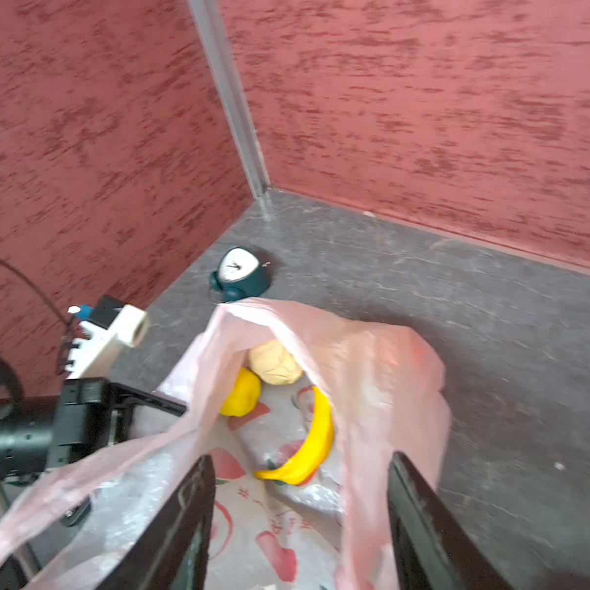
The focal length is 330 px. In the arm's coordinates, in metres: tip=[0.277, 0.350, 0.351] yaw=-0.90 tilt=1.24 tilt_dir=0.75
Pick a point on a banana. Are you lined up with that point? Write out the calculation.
Banana: pixel (314, 438)
Where the gripper would land if lowered straight down: (369, 582)
Offset right in the image ~ -0.044 m
Offset up in the image ~ 0.124 m
Image right, in the arm's axes = (cos(yaw), sin(yaw)) = (cos(-0.90), sin(-0.90)) = (0.622, -0.783)
Image up, in the arm's axes = (-sin(yaw), cos(yaw)) = (0.783, 0.622)
Move = offset right * image right + offset up * image up = -0.044 * (0.622, -0.783) + 0.124 * (0.783, 0.622) = (0.070, 0.112) m
New position = tip + move = (0.277, 0.350) + (0.070, 0.112) = (0.347, 0.462) m
Length of the move = sqrt(0.070**2 + 0.112**2) = 0.132 m
Lined up (within 0.02 m)? 0.132 >= 0.02, so no
